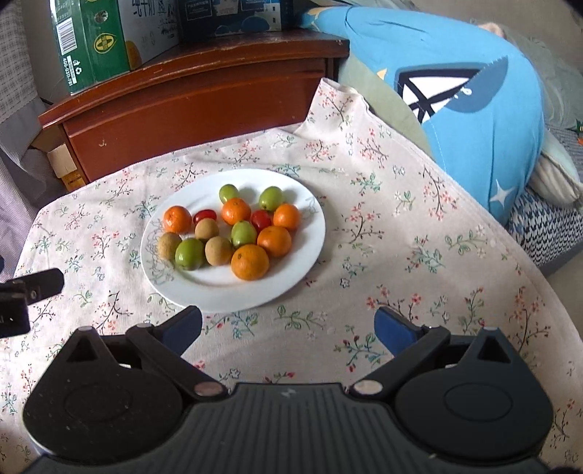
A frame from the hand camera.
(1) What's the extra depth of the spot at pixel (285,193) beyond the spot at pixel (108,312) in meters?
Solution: approximately 0.089 m
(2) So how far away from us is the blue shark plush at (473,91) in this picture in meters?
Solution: approximately 0.154 m
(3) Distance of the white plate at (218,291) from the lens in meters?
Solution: approximately 0.245 m
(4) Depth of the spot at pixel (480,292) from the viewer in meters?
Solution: approximately 0.215 m
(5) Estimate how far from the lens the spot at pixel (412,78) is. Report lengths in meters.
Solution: approximately 0.219 m
